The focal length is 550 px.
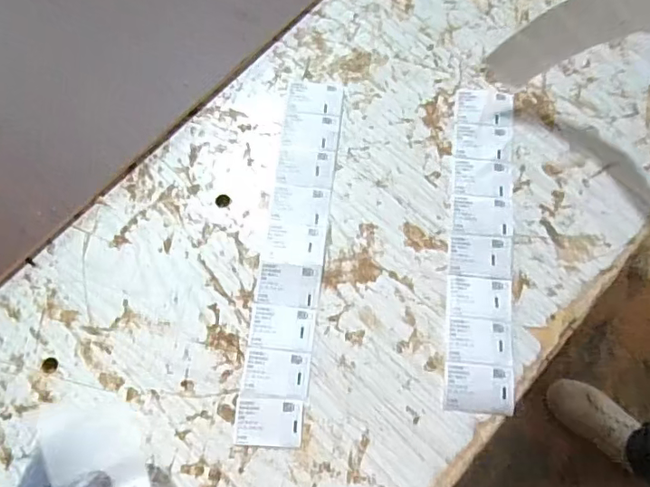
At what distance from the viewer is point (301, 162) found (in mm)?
582

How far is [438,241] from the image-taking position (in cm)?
55.2

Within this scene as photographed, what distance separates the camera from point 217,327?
528mm

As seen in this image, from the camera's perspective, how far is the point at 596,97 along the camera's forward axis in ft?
1.99

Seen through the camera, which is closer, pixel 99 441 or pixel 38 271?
pixel 99 441

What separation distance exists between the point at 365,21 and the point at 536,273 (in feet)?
1.13

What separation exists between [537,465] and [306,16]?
1.08m

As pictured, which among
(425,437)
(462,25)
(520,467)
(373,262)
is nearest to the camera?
(425,437)

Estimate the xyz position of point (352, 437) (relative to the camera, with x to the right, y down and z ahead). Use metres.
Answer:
(0.025, 0.172, 0.492)

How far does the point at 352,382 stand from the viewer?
0.51m

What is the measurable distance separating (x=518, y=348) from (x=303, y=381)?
0.660 ft

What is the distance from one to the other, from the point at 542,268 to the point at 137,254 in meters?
0.40

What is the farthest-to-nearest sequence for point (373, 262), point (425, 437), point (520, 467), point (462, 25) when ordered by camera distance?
point (520, 467)
point (462, 25)
point (373, 262)
point (425, 437)

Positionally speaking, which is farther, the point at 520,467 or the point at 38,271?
the point at 520,467

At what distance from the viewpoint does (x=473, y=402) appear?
49.7 centimetres

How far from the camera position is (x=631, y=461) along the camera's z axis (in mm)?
1178

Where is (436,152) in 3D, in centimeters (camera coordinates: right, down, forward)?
(11.8, -9.6, 58.6)

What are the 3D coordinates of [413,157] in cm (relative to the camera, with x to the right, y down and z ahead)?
(9.3, -9.1, 58.5)

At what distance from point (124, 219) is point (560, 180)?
452 millimetres

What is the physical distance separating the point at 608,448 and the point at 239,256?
1.02m

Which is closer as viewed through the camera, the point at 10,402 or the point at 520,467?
the point at 10,402

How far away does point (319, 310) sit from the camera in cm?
53.0

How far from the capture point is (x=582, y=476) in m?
1.22
